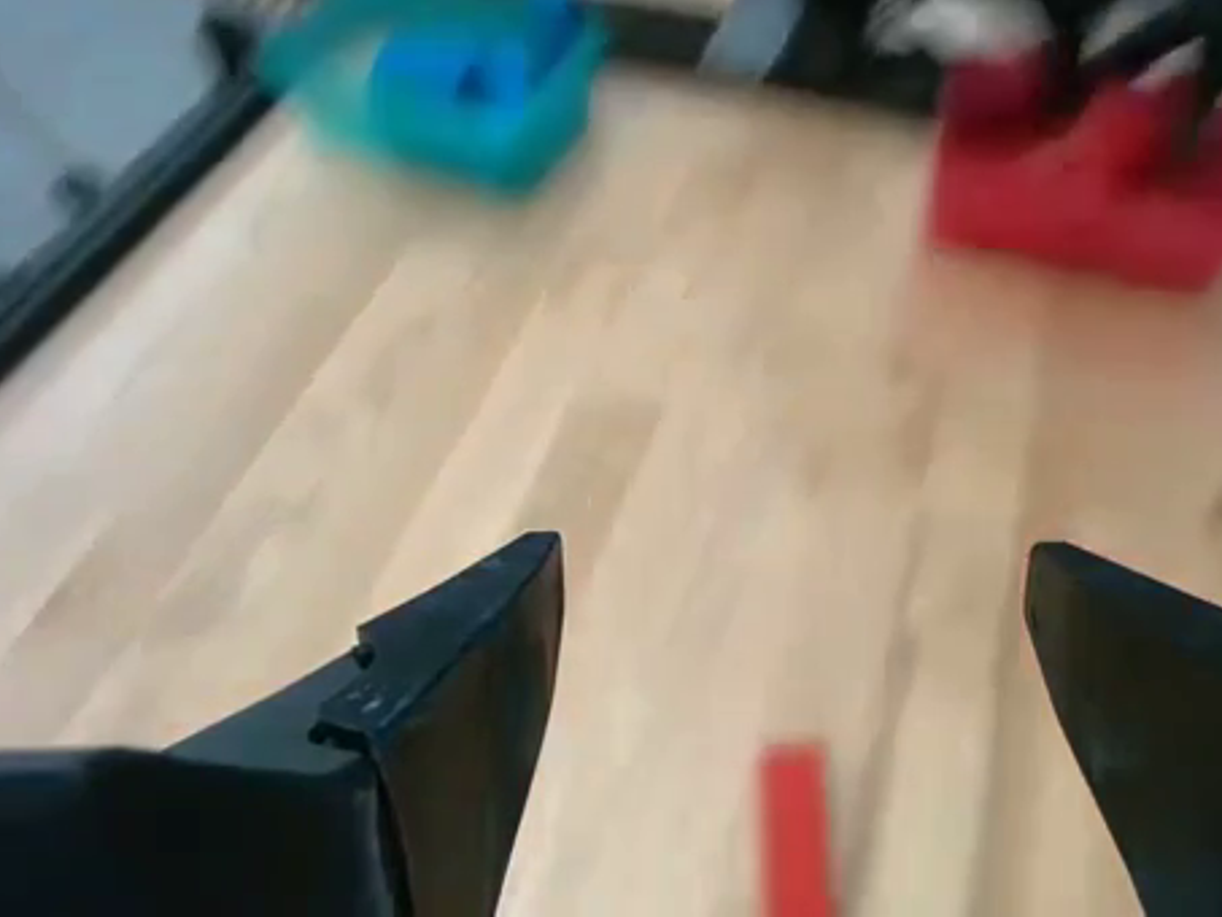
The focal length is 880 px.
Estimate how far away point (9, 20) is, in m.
2.231
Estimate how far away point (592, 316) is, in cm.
51.1
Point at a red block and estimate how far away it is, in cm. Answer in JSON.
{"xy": [794, 829], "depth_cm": 35.2}
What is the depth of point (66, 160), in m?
1.914
